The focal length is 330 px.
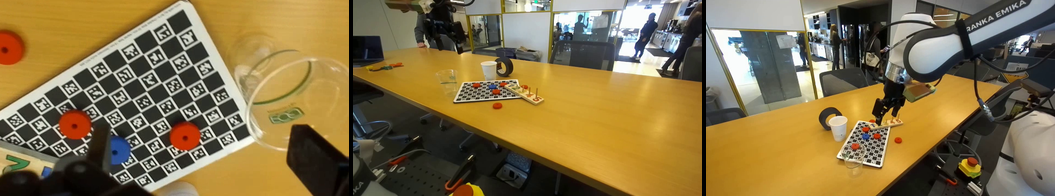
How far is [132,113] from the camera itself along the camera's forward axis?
0.387m

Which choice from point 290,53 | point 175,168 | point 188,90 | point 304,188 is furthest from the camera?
point 304,188

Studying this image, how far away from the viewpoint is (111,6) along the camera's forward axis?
1.089 feet

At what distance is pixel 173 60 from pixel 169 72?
0.015 metres

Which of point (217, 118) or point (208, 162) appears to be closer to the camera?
point (217, 118)

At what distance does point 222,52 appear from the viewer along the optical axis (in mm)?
380

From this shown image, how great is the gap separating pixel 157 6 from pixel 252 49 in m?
0.110

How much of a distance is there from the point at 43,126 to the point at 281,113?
26.7 centimetres

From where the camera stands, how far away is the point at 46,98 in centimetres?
36.4

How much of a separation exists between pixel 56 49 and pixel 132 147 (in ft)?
0.494

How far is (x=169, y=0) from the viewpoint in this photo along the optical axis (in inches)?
13.37

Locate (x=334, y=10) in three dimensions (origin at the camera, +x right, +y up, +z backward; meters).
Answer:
(0.170, 0.095, -0.376)

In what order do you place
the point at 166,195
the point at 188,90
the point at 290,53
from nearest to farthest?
the point at 290,53, the point at 188,90, the point at 166,195

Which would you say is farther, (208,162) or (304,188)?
(304,188)

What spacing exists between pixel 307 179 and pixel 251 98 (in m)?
0.139

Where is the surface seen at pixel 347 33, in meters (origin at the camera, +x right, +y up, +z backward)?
(0.191, 0.072, -0.393)

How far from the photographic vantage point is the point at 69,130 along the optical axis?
0.375m

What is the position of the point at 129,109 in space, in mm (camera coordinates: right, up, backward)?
(-52, -14, -384)

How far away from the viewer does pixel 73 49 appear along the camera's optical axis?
34.8 centimetres

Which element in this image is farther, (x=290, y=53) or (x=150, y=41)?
(x=150, y=41)

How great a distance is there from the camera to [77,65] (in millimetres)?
351

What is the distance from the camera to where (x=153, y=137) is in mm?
405

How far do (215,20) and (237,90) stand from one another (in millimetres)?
86
